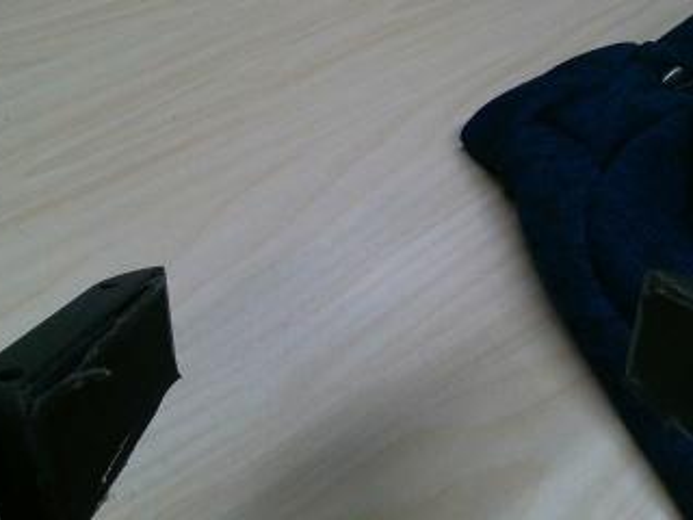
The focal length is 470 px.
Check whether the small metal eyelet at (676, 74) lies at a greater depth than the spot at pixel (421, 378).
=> Yes
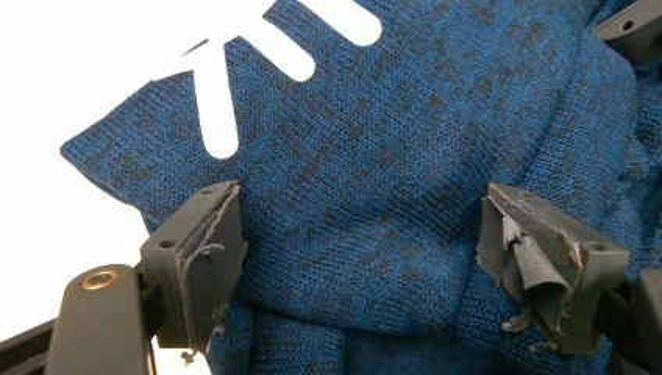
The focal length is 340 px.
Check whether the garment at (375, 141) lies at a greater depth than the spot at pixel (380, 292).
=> Yes
